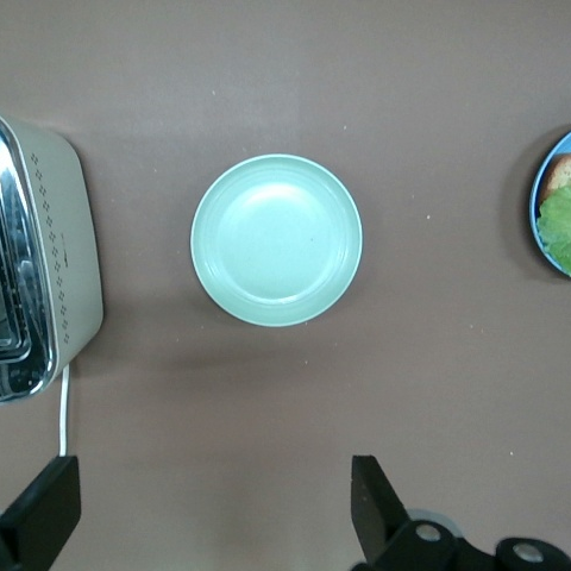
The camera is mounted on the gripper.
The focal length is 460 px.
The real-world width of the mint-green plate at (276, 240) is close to 20.0 cm.
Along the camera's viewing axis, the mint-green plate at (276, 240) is 54.8 cm out.
